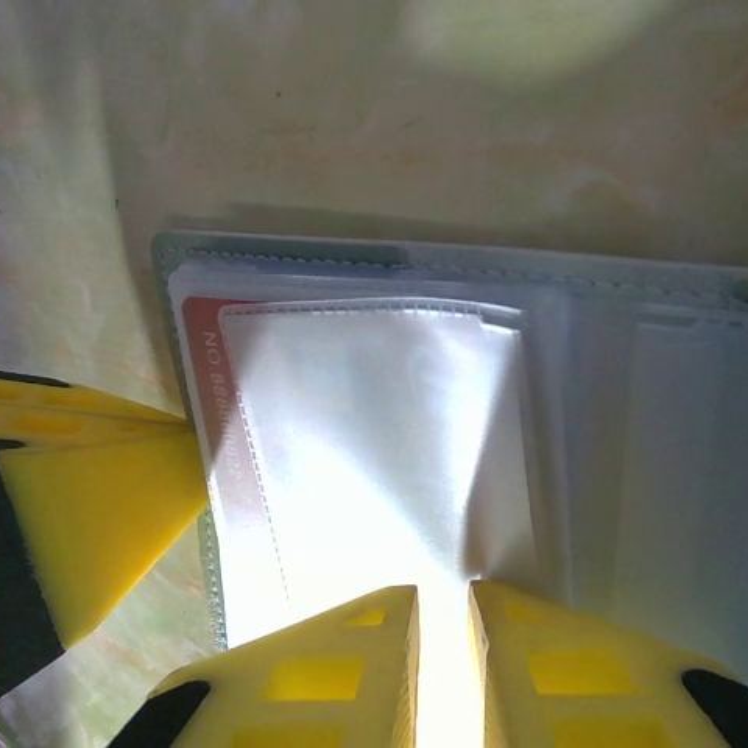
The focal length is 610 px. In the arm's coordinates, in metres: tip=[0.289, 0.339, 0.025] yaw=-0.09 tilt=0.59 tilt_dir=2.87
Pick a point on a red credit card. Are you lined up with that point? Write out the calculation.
Red credit card: pixel (206, 390)
Where the gripper would land: (456, 600)
Offset right in the picture ≈ -0.046 m
Offset up in the picture ≈ 0.029 m
Picture right, in the arm's axes = (cos(yaw), sin(yaw)) = (cos(-0.09), sin(-0.09)) = (0.996, -0.090)
Picture up, in the arm's axes = (-sin(yaw), cos(yaw)) = (0.090, 0.996)
Move = offset right × picture right + offset up × picture up = -0.046 × (0.996, -0.090) + 0.029 × (0.090, 0.996) = (-0.043, 0.033) m
Goal = tip + move = (0.289, 0.339) + (-0.043, 0.033) = (0.246, 0.372) m
Length of the move = √((-0.043)² + 0.033²) = 0.054 m
Lined up (within 0.02 m)? 0.054 ≥ 0.02, so no
